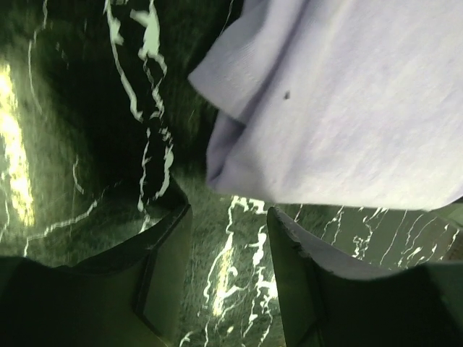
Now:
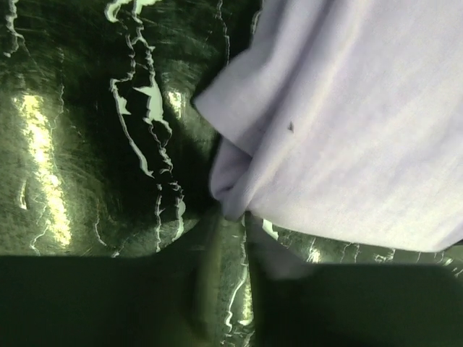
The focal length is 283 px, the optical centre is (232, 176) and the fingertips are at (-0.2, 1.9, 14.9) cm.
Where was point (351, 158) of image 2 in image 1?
[354, 123]
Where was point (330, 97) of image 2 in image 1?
[328, 63]
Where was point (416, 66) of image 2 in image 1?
[417, 22]
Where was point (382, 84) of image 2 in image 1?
[382, 45]
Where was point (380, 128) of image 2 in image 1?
[382, 90]
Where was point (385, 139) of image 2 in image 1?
[388, 101]
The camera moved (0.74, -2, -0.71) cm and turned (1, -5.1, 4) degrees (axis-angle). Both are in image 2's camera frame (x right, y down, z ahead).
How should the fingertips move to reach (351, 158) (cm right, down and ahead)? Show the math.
Same point in image 1: (354, 123)
Lens distortion: small
Without the rotation = (354, 123) rotated by (-1, 5.1, -4) degrees = (381, 116)
Shift in y = 116 - 158 = -42 px
Pixels from centre = 116 - 176 = -60 px
Depth = (focal length * move down - pixels from centre * move ahead) / shift = (283 * (-2) - (-60) * (-0.71)) / (-42) = (-566 - 42.6) / (-42) = -608.6 / (-42) = 14.5 cm
Right of the camera = (x - centre x) * depth / focal length = (351 - 232) * 14.5 / 283 = 6.1 cm
Down from the camera = (y - centre y) * depth / focal length = (158 - 176) * 14.5 / 283 = -0.9 cm
Offset = (right, down, depth) - fingertips = (6.1, -0.9, 14.5) - (-0.2, 1.9, 14.9) = (6.3, -2.8, -0.4) cm
Would the fingertips close on that exact spot? no
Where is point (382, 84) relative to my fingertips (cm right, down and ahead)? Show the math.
Same point in image 1: (382, 45)
Lens distortion: small
Without the rotation = (382, 45) rotated by (-1, 5.1, -4) degrees = (404, 33)
Shift in y = 33 - 84 = -51 px
Pixels from centre = 33 - 176 = -143 px
Depth = (focal length * move down - pixels from centre * move ahead) / shift = (283 * (-2) - (-143) * (-0.71)) / (-51) = (-566 - 101.53) / (-51) = -667.53 / (-51) = 13.1 cm
Right of the camera = (x - centre x) * depth / focal length = (382 - 232) * 13.1 / 283 = 6.9 cm
Down from the camera = (y - centre y) * depth / focal length = (84 - 176) * 13.1 / 283 = -4.3 cm
Offset = (right, down, depth) - fingertips = (6.9, -4.3, 13.1) - (-0.2, 1.9, 14.9) = (7.1, -6.2, -1.8) cm
Would the fingertips close on that exact spot? no
